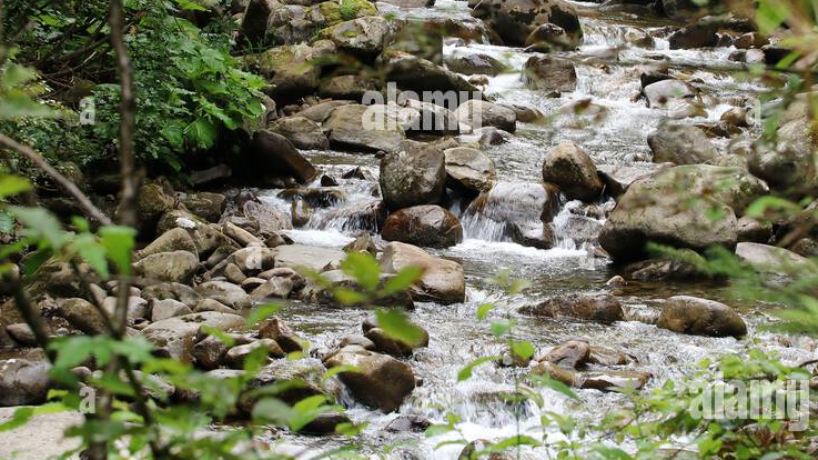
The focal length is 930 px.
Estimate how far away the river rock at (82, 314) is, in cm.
697.7
